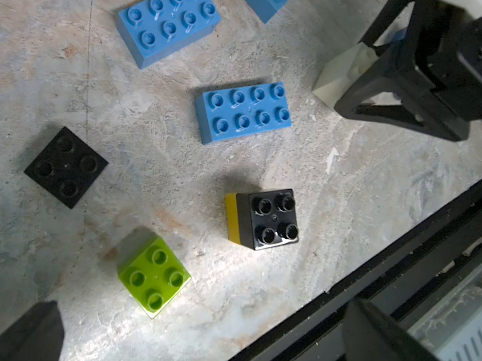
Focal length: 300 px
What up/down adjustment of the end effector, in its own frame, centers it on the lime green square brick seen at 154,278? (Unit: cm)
5.5 cm down
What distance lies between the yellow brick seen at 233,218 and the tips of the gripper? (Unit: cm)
10.8 cm
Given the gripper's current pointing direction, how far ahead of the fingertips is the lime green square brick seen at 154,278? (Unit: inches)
2.4 in
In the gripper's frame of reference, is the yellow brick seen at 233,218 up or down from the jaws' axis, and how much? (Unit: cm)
4.4 cm down
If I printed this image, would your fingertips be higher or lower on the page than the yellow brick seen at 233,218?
Lower
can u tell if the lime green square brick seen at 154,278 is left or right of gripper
Left
